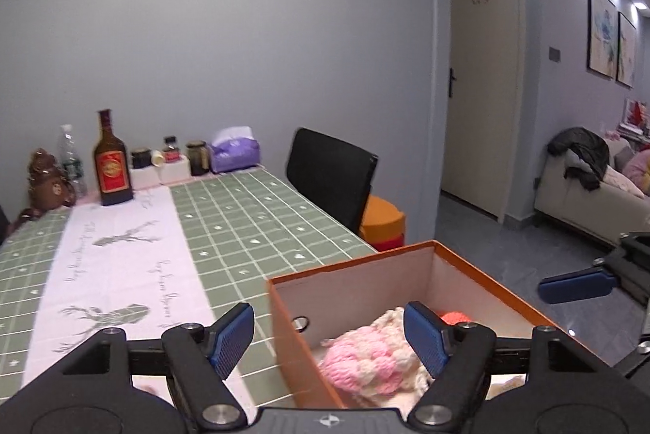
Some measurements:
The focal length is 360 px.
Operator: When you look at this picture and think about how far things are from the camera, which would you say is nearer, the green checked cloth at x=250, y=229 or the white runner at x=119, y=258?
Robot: Should be the white runner.
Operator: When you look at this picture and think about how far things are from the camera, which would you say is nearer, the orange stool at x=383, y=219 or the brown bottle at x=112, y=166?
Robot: Should be the brown bottle.
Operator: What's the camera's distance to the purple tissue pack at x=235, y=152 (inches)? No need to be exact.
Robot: It's about 42 in away.
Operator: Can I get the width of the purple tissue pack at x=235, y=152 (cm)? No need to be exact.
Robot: 16 cm, roughly.
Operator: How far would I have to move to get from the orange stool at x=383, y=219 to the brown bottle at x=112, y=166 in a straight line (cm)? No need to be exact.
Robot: Just about 84 cm.
